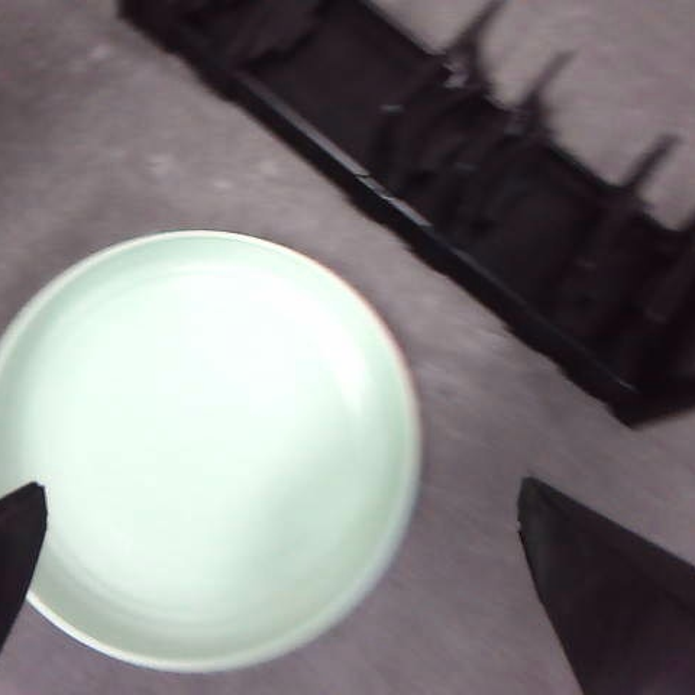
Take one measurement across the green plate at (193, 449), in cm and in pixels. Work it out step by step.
Physical span ≈ 20.6 cm
Edges: (91, 255), (305, 642)
Apparent span = √((305 - 91)² + (642 - 255)²) = 442 px
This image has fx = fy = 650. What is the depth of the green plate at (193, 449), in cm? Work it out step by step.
Depth = focal length × physical span / apparent span = 650 × 20.6 / 442 = 30.3 cm
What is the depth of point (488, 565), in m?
0.343
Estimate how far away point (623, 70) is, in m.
0.461
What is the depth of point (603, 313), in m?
0.376
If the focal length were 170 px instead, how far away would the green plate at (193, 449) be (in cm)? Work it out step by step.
Depth = focal length × physical span / apparent span = 170 × 20.6 / 442 = 7.9 cm
